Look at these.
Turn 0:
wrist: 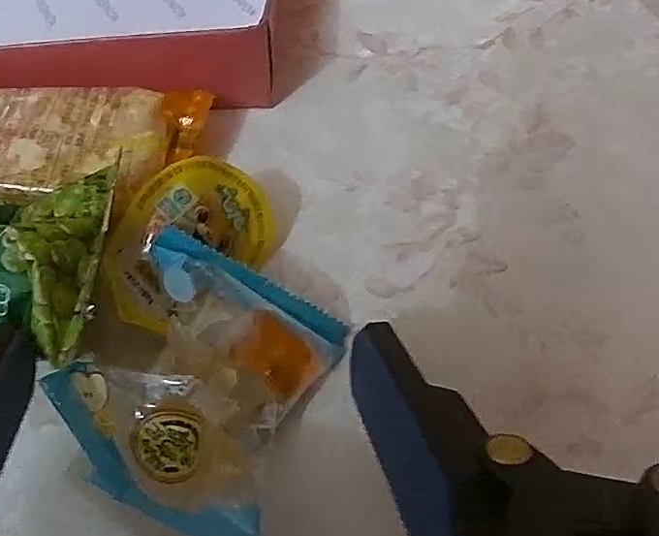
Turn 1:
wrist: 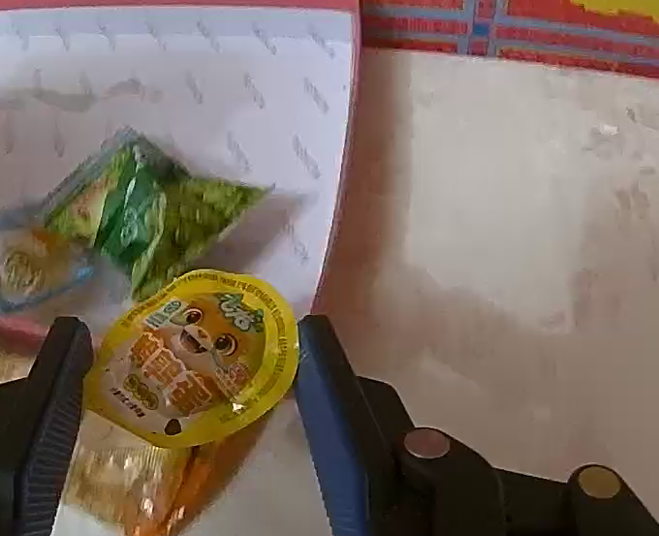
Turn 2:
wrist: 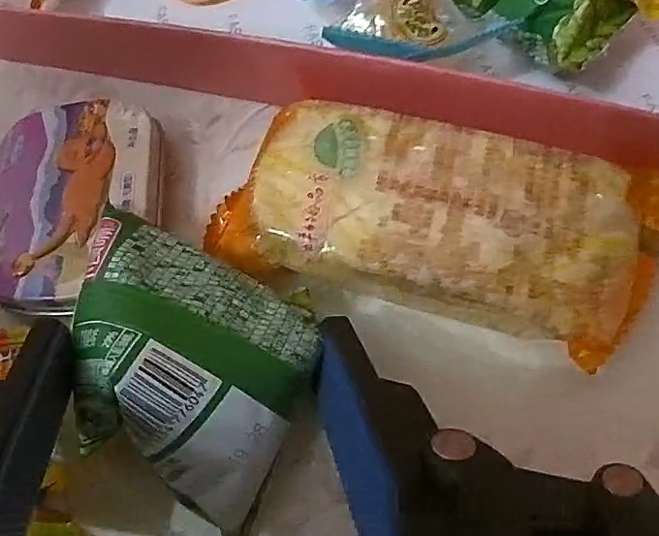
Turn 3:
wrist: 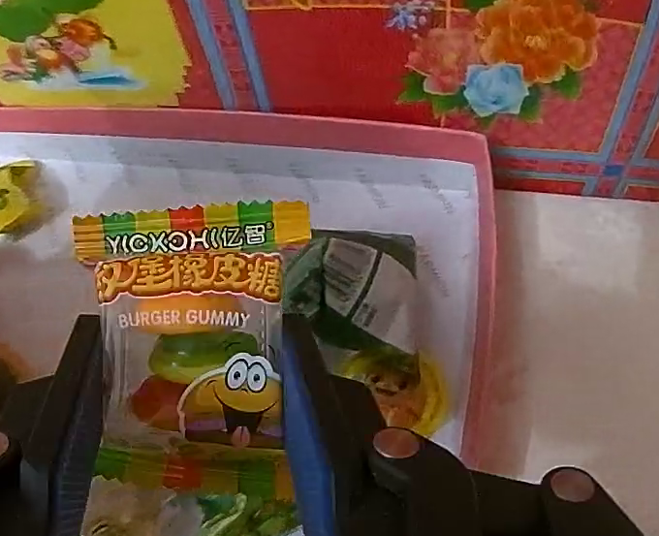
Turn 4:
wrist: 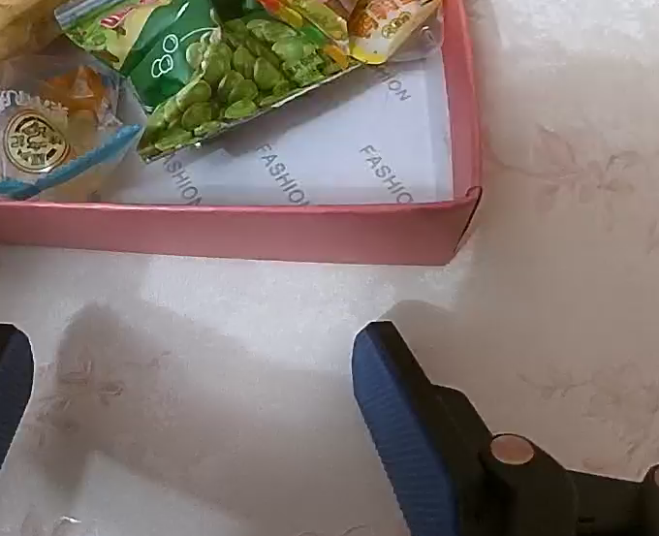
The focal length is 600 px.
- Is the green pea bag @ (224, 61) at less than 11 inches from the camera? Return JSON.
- {"value": true}
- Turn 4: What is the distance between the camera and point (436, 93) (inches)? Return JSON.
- {"value_in": 6.2}
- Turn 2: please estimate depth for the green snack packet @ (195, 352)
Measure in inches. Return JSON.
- {"value_in": 4.1}
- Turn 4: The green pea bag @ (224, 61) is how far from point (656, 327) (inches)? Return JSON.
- {"value_in": 4.9}
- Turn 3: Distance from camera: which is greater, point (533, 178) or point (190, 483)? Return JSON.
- {"value": "point (533, 178)"}
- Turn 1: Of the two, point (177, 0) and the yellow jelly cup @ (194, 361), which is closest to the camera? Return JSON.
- {"value": "yellow jelly cup @ (194, 361)"}
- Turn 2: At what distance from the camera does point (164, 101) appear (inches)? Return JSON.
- {"value_in": 6.4}
